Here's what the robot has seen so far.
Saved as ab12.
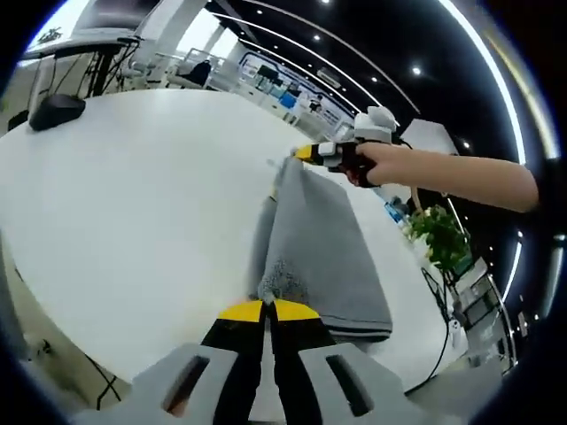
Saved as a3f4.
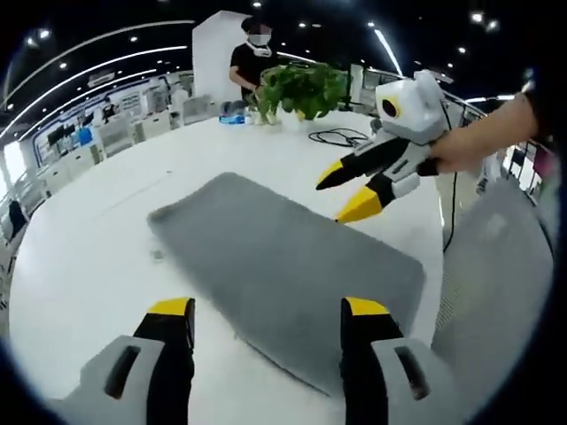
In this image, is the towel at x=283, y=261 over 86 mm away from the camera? Yes
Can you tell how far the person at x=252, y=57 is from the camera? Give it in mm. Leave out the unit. 1134
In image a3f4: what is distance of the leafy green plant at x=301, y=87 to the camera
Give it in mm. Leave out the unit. 550
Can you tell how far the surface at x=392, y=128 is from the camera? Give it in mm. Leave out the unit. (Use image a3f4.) 177
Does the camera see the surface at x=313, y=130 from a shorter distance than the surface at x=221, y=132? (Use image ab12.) No
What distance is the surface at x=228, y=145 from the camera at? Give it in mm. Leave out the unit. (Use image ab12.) 302
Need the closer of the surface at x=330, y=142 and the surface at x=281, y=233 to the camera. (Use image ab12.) surface at x=281, y=233
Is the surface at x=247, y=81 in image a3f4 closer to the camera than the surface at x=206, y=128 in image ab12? No
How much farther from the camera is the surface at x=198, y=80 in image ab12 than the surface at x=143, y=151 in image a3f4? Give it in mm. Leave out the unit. 1284
